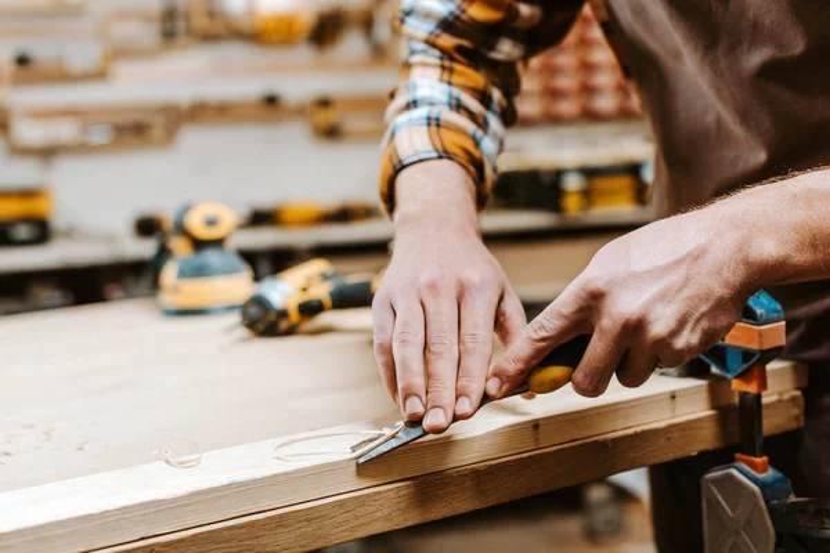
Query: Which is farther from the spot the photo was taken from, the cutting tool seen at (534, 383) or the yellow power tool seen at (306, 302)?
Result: yellow power tool
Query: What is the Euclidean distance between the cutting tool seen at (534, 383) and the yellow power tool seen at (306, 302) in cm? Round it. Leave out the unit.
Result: 47
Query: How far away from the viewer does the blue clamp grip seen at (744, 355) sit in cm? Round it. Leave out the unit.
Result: 91
